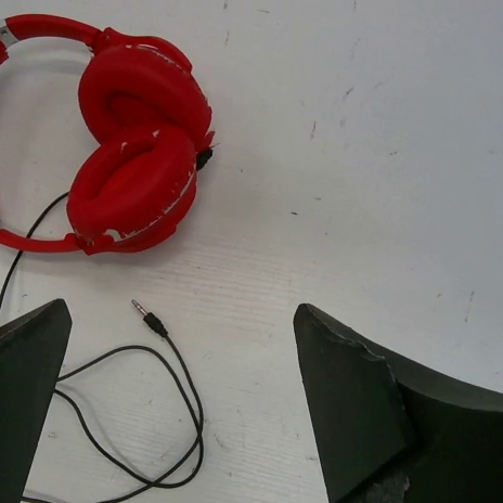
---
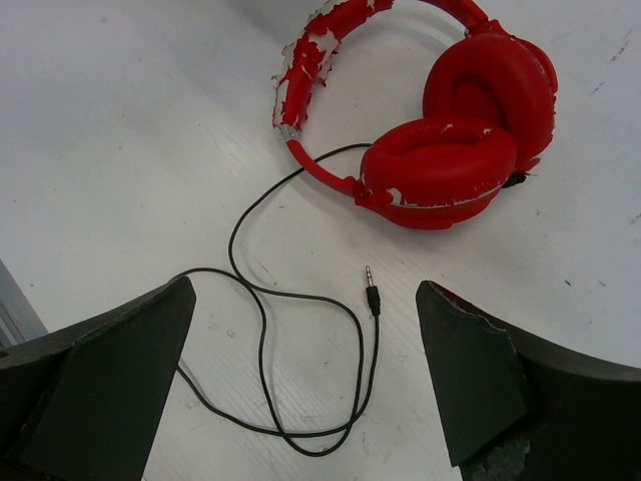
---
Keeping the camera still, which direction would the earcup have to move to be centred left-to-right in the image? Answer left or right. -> left
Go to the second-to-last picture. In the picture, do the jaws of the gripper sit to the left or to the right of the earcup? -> right
